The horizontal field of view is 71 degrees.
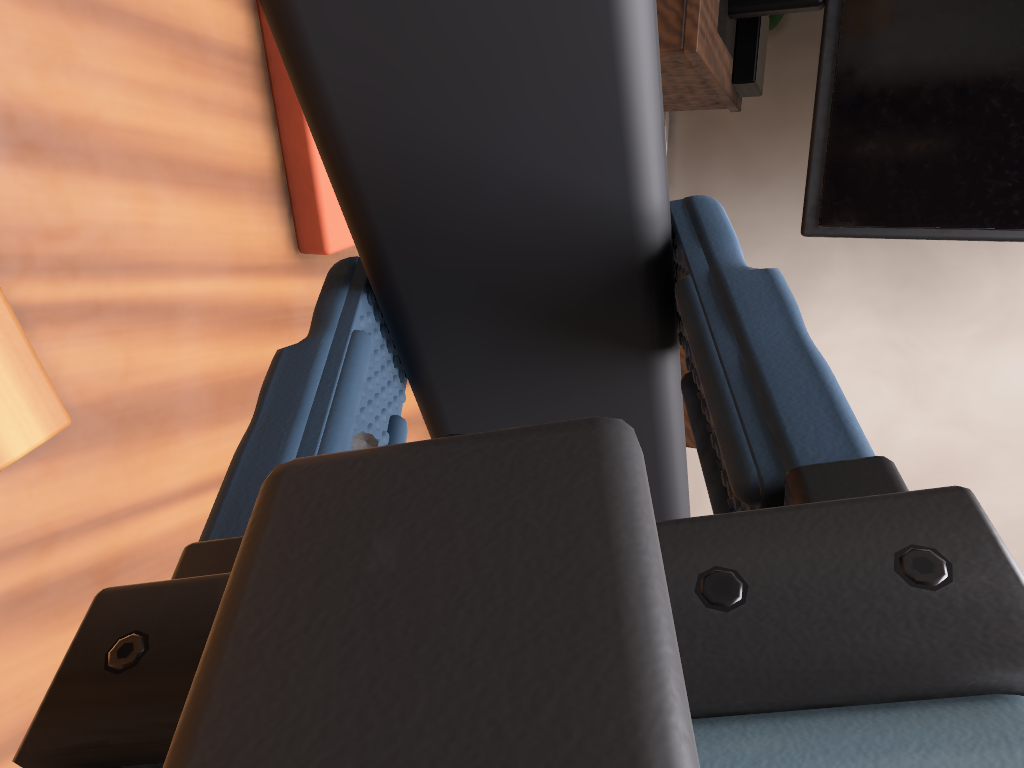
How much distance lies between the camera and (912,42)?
6.716 ft

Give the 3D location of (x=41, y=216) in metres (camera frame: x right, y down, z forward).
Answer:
(-0.232, -0.083, 0.355)

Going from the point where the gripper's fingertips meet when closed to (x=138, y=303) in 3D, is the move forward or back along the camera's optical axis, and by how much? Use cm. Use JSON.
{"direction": "forward", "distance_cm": 25.3}

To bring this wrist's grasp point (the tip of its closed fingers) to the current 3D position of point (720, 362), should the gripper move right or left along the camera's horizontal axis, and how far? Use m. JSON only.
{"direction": "right", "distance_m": 0.027}

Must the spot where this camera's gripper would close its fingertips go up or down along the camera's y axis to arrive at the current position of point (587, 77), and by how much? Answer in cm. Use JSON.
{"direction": "up", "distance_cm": 2.5}

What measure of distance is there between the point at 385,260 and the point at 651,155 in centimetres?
5.1

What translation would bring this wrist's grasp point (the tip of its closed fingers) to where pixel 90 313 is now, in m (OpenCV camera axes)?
(-0.228, -0.016, 0.227)

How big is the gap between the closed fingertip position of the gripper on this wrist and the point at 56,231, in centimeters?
31.6

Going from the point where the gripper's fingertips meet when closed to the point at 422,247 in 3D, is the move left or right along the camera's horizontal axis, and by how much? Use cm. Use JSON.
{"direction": "left", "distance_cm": 2.0}

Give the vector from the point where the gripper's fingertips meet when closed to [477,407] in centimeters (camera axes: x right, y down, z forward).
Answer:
(-1.1, 2.7, 0.0)

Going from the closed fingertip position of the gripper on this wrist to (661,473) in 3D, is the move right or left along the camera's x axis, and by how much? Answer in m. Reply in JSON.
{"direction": "right", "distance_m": 0.032}

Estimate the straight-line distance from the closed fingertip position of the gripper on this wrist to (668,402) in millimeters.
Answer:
40

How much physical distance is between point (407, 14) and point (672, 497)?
12.2cm

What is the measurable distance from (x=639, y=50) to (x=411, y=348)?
0.230 feet

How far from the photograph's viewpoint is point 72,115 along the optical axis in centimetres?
36.3

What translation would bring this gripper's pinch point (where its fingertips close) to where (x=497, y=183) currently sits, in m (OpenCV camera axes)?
(-0.006, -0.012, -0.034)

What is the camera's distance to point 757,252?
3112mm

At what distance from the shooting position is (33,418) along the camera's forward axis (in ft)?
1.161

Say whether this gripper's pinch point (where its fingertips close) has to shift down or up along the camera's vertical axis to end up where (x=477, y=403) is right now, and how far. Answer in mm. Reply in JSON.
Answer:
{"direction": "down", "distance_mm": 26}

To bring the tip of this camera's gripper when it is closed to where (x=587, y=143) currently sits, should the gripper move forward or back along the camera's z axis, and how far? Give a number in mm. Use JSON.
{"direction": "back", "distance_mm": 39}
